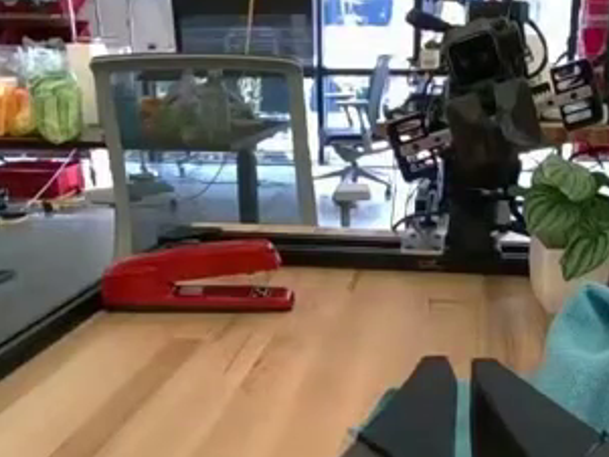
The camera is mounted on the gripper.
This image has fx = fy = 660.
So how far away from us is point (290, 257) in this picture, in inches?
27.9
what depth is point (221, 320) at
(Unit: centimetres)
56.3
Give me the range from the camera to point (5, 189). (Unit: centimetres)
442.9
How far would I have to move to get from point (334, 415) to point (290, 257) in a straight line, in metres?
0.321
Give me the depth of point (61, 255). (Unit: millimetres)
3785
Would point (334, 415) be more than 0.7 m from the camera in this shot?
No
